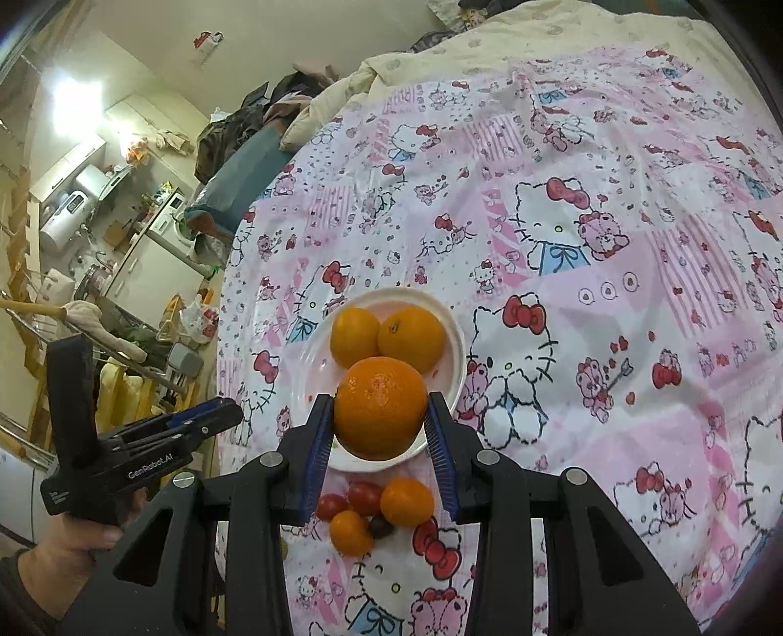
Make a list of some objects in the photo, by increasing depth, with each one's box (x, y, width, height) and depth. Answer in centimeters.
- dark brown fruit: [368, 514, 26, 26], 21.5 cm
- red cherry tomato: [347, 481, 36, 35], 23.0 cm
- red cherry tomato: [316, 494, 34, 28], 24.3 cm
- white plate: [291, 287, 175, 186], 34.6 cm
- white plastic bag: [180, 296, 38, 48], 179.1 cm

